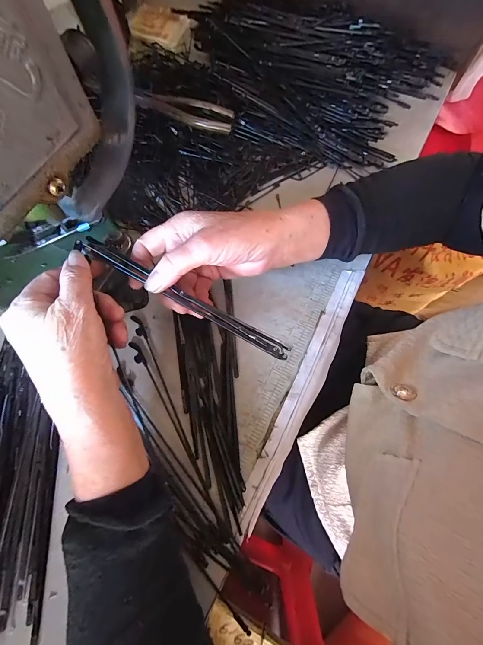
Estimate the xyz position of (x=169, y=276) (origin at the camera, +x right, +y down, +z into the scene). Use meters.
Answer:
(-0.055, -0.035, 0.223)

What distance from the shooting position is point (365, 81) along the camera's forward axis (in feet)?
1.145

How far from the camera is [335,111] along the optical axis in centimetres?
35.4

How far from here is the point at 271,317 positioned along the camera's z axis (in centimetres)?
29.4

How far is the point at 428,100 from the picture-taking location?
38.8 cm

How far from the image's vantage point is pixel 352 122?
35.6 centimetres

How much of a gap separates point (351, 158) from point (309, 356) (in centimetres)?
24.9

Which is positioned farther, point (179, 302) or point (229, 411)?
point (229, 411)

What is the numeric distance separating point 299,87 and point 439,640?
18.68 inches

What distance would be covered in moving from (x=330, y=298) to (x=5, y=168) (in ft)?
0.864

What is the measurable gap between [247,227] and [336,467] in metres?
0.274

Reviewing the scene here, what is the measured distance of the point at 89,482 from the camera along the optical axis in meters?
0.167

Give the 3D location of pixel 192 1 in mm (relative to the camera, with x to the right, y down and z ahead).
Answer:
(-76, -492, 449)

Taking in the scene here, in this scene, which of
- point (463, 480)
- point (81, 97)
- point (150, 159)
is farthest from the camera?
point (150, 159)

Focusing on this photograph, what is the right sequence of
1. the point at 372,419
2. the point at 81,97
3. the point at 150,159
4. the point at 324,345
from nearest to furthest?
1. the point at 81,97
2. the point at 372,419
3. the point at 324,345
4. the point at 150,159

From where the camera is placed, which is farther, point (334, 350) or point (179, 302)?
point (334, 350)

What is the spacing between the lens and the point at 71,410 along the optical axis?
173mm

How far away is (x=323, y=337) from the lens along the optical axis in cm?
28.7

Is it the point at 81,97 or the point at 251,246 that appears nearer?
the point at 81,97

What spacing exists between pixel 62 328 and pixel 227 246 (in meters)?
0.123

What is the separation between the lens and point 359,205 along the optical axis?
26.0 cm

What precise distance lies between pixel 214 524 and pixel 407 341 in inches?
8.92

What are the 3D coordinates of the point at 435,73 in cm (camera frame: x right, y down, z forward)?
(26.1, -33.5, 40.2)
